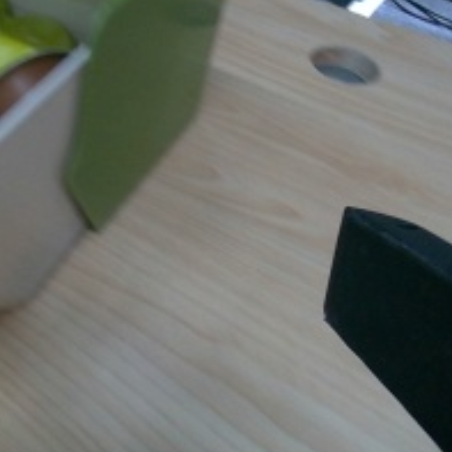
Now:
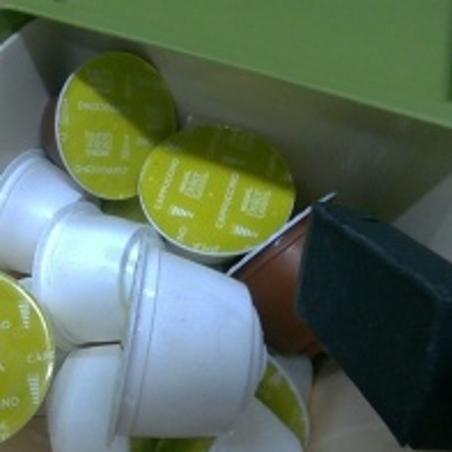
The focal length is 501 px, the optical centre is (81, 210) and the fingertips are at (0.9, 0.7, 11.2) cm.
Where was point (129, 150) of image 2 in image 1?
out of view
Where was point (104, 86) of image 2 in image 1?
out of view
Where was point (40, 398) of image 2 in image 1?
out of view
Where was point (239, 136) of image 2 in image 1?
[47, 25]
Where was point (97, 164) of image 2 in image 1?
out of view
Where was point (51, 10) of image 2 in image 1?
out of view
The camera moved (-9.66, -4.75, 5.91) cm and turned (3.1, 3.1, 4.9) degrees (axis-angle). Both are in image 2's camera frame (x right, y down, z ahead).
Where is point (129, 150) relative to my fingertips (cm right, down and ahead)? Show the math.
Match in image 1: out of view, so can't triangulate
Depth ≈ 18.5 cm
Right of the camera = (x - centre x) * depth / focal length = (129 - 81) * 18.5 / 501 = 1.8 cm
Down from the camera = (y - centre y) * depth / focal length = (150 - 210) * 18.5 / 501 = -2.2 cm
Offset = (right, down, depth) - fingertips = (1.8, -2.2, 18.5) - (0.9, 0.7, 11.2) = (0.9, -2.9, 7.3) cm
Between the fingers? no
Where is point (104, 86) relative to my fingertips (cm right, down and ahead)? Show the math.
Match in image 1: out of view, so can't triangulate
Depth ≈ 17.7 cm
Right of the camera = (x - centre x) * depth / focal length = (104 - 81) * 17.7 / 501 = 0.8 cm
Down from the camera = (y - centre y) * depth / focal length = (86 - 210) * 17.7 / 501 = -4.4 cm
Offset = (right, down, depth) - fingertips = (0.8, -4.4, 17.7) - (0.9, 0.7, 11.2) = (-0.1, -5.1, 6.5) cm
Between the fingers? no
